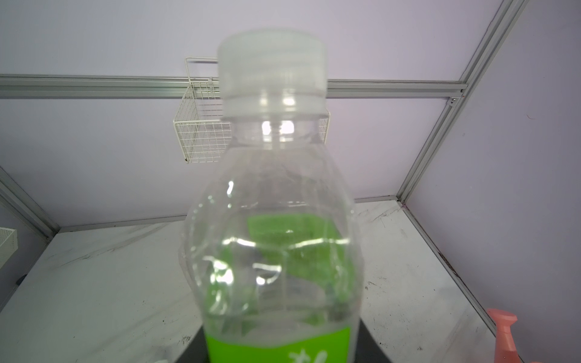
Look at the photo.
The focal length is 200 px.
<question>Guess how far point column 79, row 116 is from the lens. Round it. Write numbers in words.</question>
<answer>Forty-five centimetres</answer>
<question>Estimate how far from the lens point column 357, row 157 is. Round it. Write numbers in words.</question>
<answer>Sixty-six centimetres</answer>
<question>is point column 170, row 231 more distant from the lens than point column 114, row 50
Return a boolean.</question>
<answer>True</answer>
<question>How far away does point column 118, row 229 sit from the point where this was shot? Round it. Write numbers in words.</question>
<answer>Sixty-two centimetres</answer>
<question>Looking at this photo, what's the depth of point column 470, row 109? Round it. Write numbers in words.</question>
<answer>Fifty-six centimetres</answer>
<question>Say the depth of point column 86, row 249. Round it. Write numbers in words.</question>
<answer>Fifty-seven centimetres</answer>
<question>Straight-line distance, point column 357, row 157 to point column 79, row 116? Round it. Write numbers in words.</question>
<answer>Seventy-two centimetres</answer>
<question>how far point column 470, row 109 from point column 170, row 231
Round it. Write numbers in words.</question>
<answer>Ninety-two centimetres</answer>
